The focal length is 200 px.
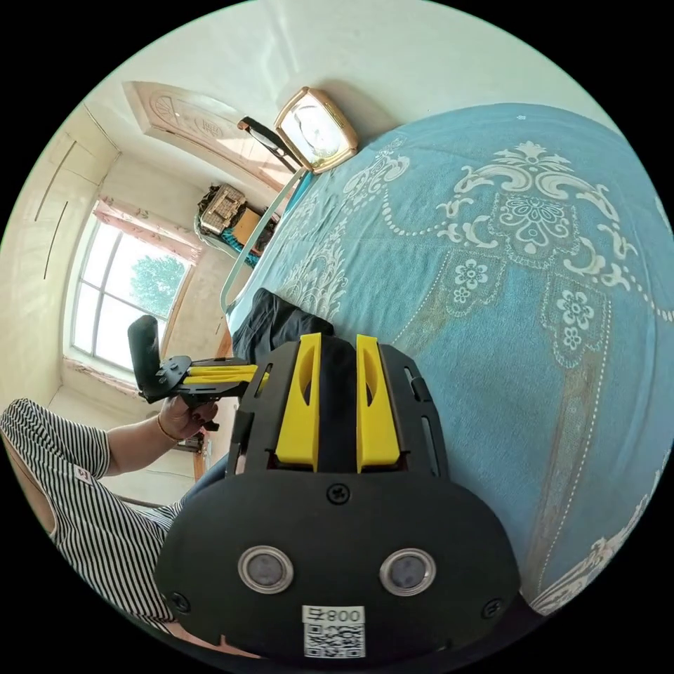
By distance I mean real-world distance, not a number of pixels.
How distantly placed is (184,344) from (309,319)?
3.875 metres

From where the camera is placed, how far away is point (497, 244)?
0.587 feet

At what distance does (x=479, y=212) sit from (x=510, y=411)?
10.51 inches

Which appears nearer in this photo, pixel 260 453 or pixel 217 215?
pixel 260 453

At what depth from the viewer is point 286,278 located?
0.612 meters

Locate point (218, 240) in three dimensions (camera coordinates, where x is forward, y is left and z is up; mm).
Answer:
(2166, 1633, 1404)

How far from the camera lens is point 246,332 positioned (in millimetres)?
572

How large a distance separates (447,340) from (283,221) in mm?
1063

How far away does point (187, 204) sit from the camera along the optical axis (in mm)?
2044

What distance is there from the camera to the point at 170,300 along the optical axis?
2.678 meters

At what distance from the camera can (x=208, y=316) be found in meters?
3.109

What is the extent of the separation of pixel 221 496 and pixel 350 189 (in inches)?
28.78

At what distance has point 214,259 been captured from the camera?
108.16 inches

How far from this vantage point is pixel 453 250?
0.226 m

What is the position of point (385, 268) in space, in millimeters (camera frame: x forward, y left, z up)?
(309, -78, 126)

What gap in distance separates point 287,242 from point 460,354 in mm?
797

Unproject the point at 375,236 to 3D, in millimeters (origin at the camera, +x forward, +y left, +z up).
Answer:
(354, -73, 212)

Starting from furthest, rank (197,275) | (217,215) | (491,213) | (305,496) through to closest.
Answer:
(197,275) → (217,215) → (491,213) → (305,496)

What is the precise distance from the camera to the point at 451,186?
0.826ft

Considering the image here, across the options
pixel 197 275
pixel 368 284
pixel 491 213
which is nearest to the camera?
pixel 491 213

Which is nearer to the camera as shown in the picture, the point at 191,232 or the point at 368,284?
the point at 368,284

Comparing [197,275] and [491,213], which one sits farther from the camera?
[197,275]

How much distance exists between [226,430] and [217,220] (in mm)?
2856
